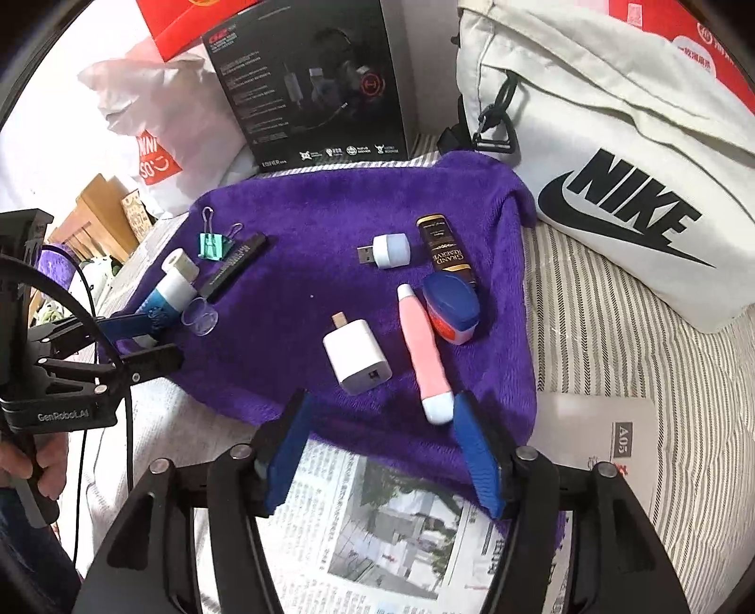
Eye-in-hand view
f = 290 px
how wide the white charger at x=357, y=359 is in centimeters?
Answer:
2.6cm
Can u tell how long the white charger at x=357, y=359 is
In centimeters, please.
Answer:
4.7cm
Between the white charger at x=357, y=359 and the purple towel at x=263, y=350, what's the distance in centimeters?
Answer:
8.2cm
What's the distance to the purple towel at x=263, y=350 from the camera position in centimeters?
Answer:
18.6cm
